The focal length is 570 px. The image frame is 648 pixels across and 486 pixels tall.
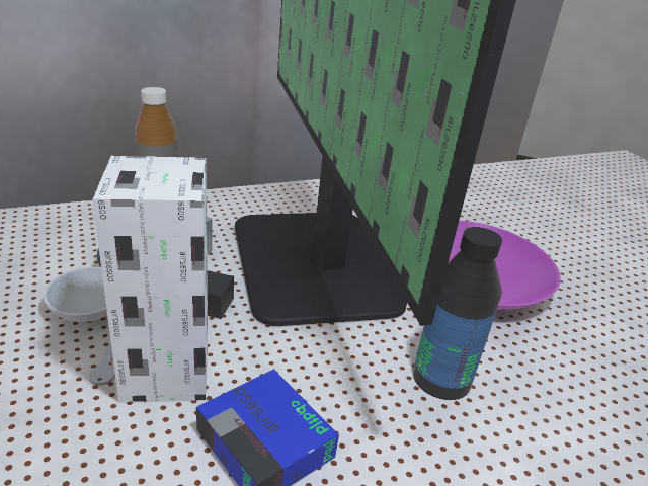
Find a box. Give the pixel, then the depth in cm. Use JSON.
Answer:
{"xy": [266, 432], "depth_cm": 42.9}

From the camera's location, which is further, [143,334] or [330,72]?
[330,72]

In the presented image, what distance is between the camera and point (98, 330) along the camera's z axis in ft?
1.78

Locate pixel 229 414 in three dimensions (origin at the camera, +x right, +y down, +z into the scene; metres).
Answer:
(-0.074, 0.134, 0.440)

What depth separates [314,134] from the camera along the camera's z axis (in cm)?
63.2

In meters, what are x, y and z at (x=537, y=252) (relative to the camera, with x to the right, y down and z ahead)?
(0.254, 0.012, 0.699)

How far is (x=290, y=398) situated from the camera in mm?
461

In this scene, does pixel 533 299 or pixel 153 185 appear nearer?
pixel 153 185

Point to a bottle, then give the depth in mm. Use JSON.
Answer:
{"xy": [461, 318], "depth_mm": 470}

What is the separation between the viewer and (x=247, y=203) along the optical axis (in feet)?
2.61

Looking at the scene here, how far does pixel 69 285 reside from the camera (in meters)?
0.58

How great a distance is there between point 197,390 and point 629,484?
0.35m

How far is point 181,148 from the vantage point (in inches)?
41.88

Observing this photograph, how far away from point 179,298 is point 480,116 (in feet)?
0.82

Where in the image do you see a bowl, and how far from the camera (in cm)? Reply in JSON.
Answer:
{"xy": [77, 295], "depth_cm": 57.9}

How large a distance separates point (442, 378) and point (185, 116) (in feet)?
2.40

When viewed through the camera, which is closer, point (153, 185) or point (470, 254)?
point (153, 185)

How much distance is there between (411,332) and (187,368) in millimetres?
241

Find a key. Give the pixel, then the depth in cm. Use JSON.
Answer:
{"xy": [103, 370], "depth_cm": 49.7}

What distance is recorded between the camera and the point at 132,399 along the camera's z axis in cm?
47.2

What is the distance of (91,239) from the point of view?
0.68 metres
